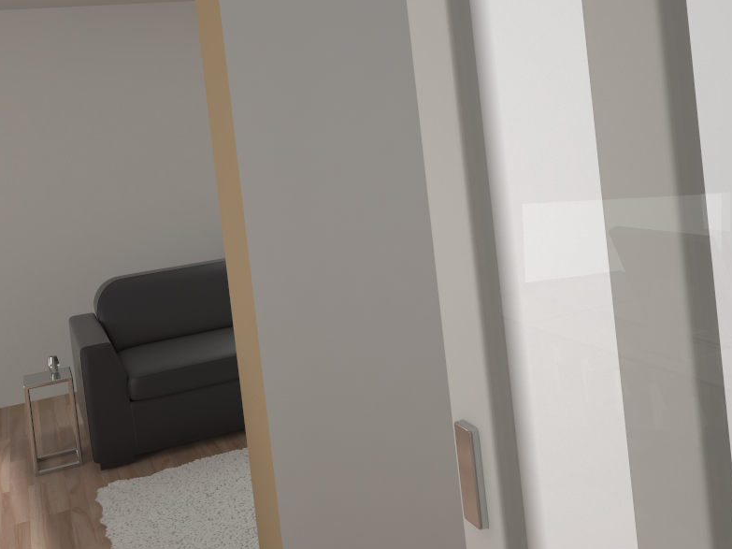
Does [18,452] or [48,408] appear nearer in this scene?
[18,452]

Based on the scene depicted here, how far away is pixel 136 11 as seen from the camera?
219 inches

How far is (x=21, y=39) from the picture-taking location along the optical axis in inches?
209

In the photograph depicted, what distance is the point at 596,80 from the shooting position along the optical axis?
3.04 feet

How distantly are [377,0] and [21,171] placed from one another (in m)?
4.11

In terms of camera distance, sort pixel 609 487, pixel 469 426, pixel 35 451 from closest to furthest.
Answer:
pixel 609 487, pixel 469 426, pixel 35 451

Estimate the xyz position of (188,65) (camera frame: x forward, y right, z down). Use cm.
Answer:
(576, -128, -150)

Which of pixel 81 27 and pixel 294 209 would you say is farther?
pixel 81 27

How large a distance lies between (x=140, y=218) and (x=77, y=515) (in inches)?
95.5

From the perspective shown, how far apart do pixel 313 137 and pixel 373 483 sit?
899 millimetres

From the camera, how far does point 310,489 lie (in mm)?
2137

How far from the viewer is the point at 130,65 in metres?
5.60

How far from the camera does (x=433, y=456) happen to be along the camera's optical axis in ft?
7.44

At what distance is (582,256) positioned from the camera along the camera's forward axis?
102cm

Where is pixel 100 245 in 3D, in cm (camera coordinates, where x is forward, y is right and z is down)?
(569, -184, -20)

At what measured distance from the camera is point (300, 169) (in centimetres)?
202

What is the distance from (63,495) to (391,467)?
248cm

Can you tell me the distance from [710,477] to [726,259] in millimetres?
237

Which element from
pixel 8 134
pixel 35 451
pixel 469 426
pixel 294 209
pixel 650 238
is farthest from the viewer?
pixel 8 134

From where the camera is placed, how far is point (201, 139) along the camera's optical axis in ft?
19.3

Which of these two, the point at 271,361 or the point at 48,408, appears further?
the point at 48,408

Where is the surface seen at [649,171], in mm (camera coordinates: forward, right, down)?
(882, 303, -110)

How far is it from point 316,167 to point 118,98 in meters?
4.02
